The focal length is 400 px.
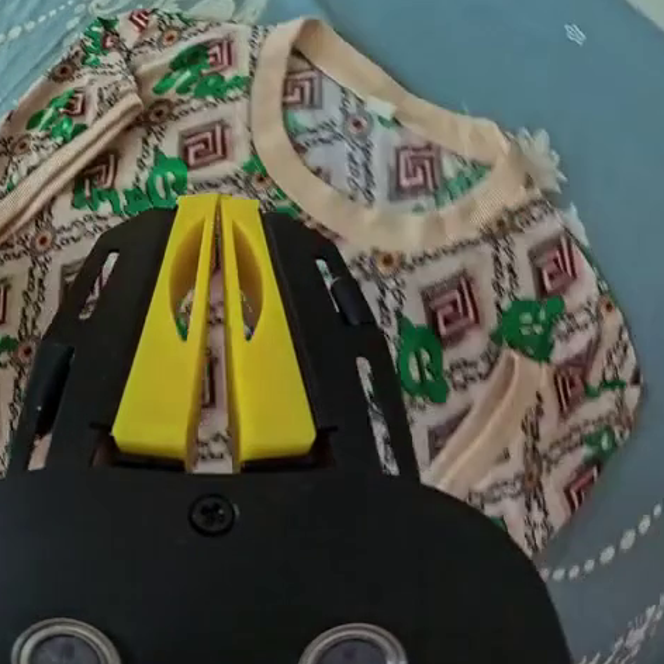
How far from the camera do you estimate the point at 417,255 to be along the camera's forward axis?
0.321 m

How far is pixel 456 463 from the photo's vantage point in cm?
31.2

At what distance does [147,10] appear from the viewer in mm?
312

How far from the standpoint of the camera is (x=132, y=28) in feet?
1.021

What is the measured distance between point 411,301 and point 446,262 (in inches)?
1.73

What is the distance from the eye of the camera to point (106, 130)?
0.296m

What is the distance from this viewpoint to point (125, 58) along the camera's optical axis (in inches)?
12.14

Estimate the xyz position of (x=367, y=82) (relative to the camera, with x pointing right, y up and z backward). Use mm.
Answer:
(45, 224, -323)

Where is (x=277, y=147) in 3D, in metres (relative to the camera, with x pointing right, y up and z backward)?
(-0.042, 0.158, -0.317)

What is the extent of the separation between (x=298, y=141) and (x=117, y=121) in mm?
179

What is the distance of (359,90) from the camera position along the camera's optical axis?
32.3cm

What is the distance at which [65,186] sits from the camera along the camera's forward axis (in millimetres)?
302

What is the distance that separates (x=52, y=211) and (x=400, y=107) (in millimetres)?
348

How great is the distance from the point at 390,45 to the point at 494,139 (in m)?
0.143

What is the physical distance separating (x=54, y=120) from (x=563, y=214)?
0.521m

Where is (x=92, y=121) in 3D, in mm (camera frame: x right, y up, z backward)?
(-230, 198, -296)

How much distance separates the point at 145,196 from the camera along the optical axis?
1.007ft

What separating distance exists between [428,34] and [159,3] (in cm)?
32.1
